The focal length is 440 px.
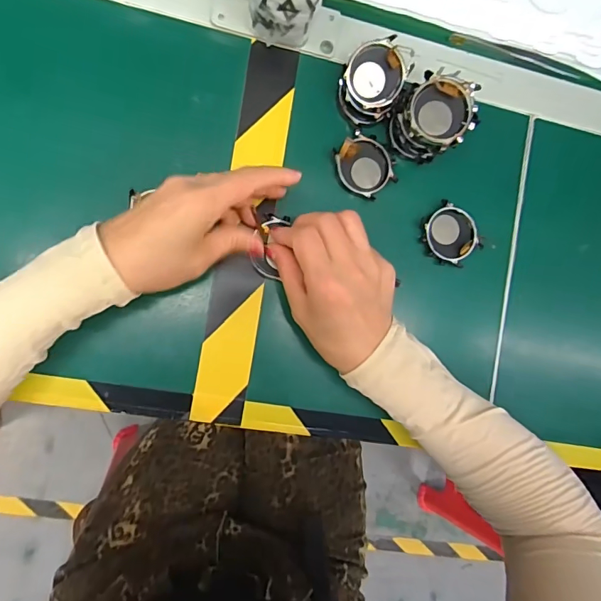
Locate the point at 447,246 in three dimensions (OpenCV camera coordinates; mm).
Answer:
(122, -45, 362)

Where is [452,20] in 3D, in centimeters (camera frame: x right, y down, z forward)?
(13.3, -24.6, 38.3)

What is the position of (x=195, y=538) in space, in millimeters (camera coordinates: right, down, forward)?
(-109, 246, 449)

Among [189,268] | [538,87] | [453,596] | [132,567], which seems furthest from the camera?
[453,596]

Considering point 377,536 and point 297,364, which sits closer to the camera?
point 297,364

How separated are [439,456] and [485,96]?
30.8 centimetres

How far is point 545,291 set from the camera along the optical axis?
40.3cm

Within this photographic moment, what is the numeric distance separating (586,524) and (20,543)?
1176 millimetres

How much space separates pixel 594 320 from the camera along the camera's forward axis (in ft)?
1.28

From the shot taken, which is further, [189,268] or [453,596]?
[453,596]

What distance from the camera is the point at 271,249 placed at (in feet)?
1.07

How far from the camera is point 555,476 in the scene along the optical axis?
0.32m

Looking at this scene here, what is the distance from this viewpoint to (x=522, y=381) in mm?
421

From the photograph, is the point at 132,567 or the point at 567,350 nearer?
the point at 567,350

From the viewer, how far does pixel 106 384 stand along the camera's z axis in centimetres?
31.7

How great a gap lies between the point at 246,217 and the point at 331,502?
1.182 feet

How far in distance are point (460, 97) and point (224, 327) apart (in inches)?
9.54

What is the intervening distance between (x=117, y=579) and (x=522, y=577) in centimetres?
37.1

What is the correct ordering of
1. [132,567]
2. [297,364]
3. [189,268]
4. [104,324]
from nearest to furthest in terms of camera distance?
[189,268]
[104,324]
[297,364]
[132,567]

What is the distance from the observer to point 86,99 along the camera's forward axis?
392 millimetres

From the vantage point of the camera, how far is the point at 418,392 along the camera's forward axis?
1.004 feet

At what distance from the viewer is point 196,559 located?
0.43m

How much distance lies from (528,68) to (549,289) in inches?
7.90
